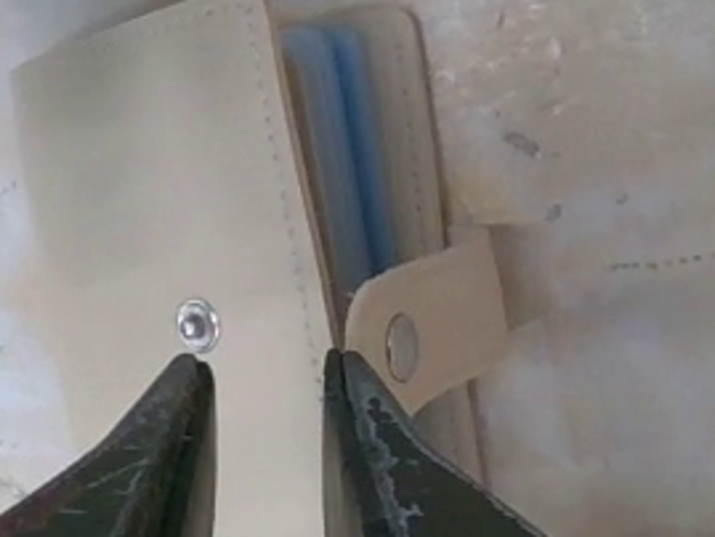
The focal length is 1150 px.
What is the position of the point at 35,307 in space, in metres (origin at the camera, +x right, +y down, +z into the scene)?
(-0.068, 0.008, 0.241)

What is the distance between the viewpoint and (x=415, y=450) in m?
0.109

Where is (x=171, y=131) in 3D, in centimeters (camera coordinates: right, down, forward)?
(-3.1, -2.3, 18.7)

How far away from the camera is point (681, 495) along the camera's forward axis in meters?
0.204

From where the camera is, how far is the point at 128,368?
0.201m

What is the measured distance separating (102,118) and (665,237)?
9.8 centimetres

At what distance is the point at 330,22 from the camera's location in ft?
0.686

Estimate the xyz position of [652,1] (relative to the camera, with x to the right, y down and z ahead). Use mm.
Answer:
(49, -45, 193)

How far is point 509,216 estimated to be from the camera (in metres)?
0.206

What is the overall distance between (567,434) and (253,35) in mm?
90

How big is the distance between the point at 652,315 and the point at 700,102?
1.45 inches

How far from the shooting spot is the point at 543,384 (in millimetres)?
208

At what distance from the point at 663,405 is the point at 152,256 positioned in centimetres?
9.1

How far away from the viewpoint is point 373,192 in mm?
206

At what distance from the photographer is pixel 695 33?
19.1cm

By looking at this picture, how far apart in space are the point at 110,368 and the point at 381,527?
121 mm

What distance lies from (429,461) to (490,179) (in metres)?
0.106

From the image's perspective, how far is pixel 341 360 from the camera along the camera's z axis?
0.140 m
